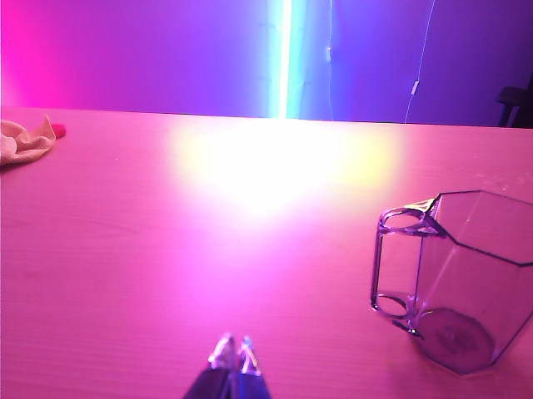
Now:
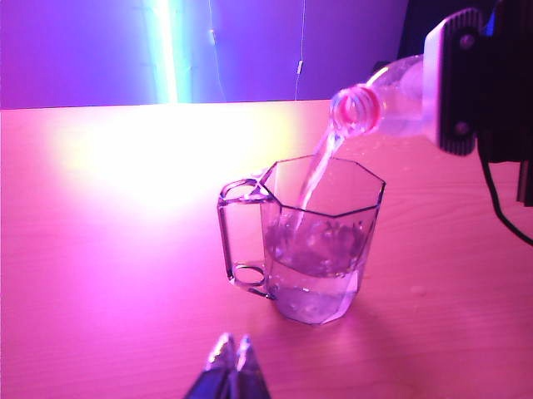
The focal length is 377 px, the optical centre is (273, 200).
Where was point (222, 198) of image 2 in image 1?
[382, 225]
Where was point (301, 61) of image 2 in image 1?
[416, 82]
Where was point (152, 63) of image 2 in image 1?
[268, 78]
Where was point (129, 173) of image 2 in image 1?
[260, 183]
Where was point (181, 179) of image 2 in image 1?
[308, 194]
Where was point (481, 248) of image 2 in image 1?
out of view
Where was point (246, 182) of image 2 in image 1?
[407, 212]
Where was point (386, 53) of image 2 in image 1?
[516, 79]
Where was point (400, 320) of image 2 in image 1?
out of view
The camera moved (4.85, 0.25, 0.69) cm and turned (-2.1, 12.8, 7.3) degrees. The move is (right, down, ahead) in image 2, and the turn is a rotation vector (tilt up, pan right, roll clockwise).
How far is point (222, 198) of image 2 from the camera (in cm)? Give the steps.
Same point in image 1: (382, 225)
Lens distortion: small
Corrected for the turn = (382, 225) rotated by (2.1, -12.8, -7.3) degrees = (296, 202)
Disparity in x = 296 - 222 = 74 px
Pixels from centre = 296 - 273 = 23 px
Depth = (focal length * move right - pixels from centre * move ahead) / disparity = (377 * 4.85 - 23 * 0.69) / 74 = (1828.45 - 15.87) / 74 = 1812.58 / 74 = 24.5 cm
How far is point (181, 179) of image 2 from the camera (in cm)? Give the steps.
Same point in image 1: (308, 194)
Lens distortion: small
Corrected for the turn = (308, 194) rotated by (2.1, -12.8, -7.3) degrees = (222, 181)
Disparity in x = 222 - 181 = 41 px
Pixels from centre = 222 - 273 = -51 px
Depth = (focal length * move right - pixels from centre * move ahead) / disparity = (377 * 4.85 - (-51) * 0.69) / 41 = (1828.45 - (-35.19)) / 41 = 1863.64 / 41 = 45.5 cm
